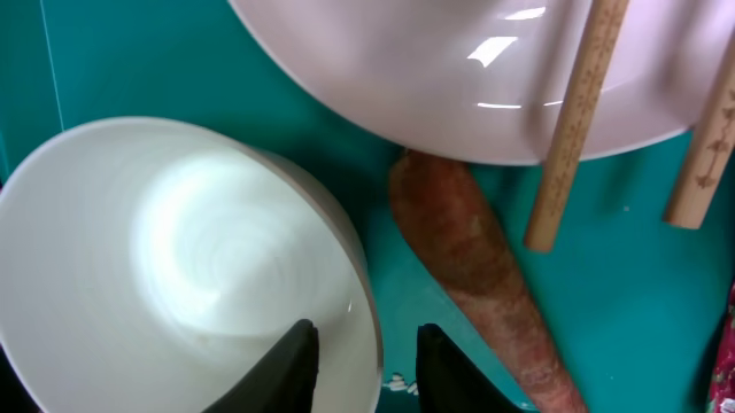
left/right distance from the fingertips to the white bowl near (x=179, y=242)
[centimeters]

I'd say 6.8 cm left.

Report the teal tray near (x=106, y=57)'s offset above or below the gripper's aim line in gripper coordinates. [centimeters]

Go 6.2 cm up.

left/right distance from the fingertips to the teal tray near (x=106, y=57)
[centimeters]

I'd say 9.8 cm left.

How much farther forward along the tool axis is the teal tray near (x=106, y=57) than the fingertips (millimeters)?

79 mm in the pointing direction.

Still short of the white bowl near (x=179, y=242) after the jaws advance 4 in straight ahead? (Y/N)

N

